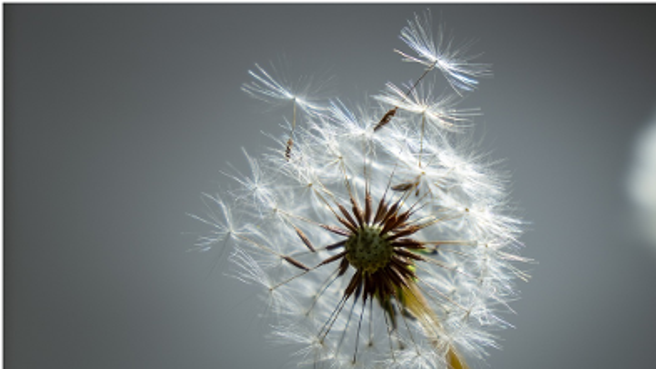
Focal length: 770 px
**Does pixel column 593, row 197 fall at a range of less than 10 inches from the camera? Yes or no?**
yes

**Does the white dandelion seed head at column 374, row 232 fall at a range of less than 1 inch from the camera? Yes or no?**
no

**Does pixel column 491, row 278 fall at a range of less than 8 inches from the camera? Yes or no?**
yes

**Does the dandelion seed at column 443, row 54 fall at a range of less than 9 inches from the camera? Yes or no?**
yes

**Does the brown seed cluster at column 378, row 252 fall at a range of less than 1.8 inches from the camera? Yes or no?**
no

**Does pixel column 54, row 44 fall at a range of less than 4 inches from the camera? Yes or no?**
no

